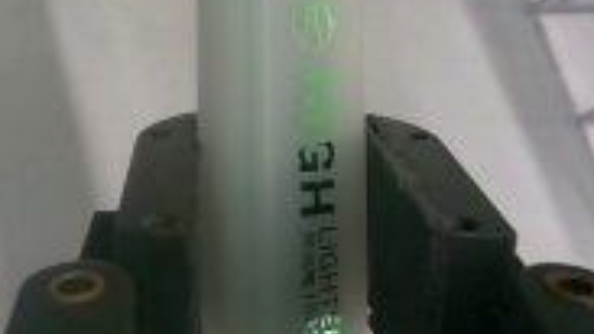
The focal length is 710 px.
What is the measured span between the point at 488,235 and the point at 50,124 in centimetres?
12.7

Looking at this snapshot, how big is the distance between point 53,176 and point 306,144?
4.16 inches

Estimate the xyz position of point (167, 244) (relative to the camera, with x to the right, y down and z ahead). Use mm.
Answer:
(-13, 8, 70)

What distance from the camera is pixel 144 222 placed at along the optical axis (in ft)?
0.235

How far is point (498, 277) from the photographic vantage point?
75 millimetres

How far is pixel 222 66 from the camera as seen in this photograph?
0.256 ft

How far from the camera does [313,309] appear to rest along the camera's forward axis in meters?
0.084

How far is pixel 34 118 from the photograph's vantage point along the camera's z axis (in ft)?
0.557

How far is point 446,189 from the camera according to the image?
0.267ft

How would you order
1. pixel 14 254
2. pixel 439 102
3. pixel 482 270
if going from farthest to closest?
pixel 439 102 → pixel 14 254 → pixel 482 270

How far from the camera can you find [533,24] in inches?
9.77

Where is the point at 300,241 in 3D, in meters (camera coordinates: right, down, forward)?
(0.000, 0.008, 0.082)

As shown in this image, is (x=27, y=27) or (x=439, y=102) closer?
(x=27, y=27)

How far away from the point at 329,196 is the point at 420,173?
0.036 feet

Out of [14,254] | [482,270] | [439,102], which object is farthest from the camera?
[439,102]

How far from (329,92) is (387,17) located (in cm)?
15.1

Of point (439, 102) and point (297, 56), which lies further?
point (439, 102)

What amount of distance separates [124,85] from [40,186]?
0.116ft

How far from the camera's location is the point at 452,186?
83mm

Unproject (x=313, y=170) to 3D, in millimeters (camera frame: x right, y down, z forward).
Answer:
(2, 0, 81)

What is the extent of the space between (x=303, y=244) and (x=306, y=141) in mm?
12

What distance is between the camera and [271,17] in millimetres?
76
